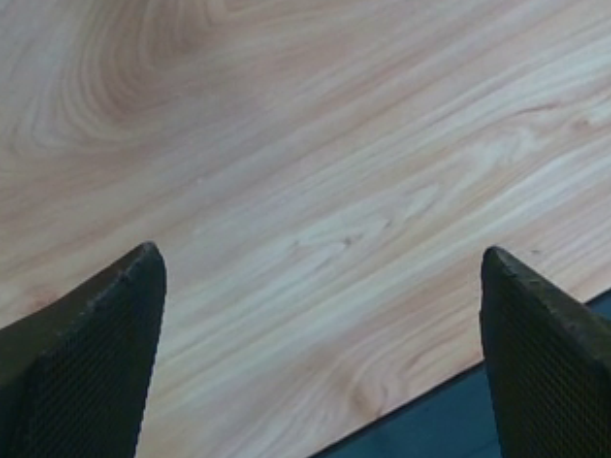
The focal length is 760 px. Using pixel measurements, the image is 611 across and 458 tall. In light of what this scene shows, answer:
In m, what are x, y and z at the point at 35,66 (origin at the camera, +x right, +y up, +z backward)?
(-0.075, 0.045, -0.209)

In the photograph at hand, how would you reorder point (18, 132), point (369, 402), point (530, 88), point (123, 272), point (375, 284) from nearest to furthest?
point (123, 272), point (18, 132), point (530, 88), point (375, 284), point (369, 402)

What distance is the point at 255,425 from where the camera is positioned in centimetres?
29.5

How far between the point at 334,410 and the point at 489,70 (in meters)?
0.143

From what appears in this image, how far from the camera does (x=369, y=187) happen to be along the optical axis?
9.76 inches

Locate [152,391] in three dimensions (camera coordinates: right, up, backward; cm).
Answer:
(-5.4, -5.7, -27.7)

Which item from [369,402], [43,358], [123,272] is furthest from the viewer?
[369,402]

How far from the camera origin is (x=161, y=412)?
283 mm

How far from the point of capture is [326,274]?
0.263m

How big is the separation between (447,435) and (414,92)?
152 millimetres

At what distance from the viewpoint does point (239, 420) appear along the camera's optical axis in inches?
11.49

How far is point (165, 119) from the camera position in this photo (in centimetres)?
22.3

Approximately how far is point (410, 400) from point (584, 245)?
91mm

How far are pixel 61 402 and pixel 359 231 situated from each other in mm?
171

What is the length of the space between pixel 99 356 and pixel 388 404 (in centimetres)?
20.8

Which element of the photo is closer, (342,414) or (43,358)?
(43,358)

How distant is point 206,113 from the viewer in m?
0.224

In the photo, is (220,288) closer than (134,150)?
No

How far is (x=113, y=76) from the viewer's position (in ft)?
0.701

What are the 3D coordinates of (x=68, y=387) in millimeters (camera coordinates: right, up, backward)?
(-29, -20, -97)

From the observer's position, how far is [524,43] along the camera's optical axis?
230 mm

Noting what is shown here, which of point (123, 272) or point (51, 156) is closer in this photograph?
point (123, 272)

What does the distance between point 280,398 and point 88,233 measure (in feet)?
0.325
